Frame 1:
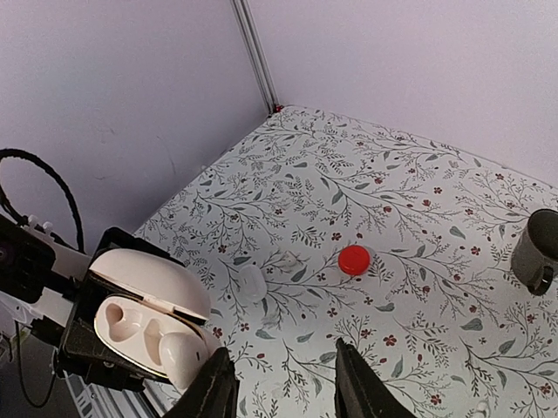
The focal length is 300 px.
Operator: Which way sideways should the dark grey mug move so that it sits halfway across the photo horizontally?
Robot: Left.
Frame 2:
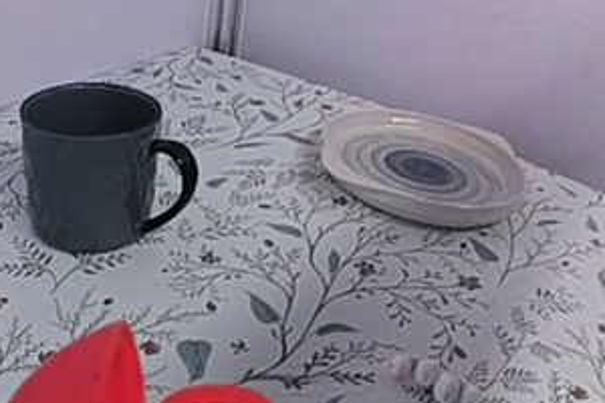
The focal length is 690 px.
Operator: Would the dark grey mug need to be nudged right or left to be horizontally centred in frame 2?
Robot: Right.
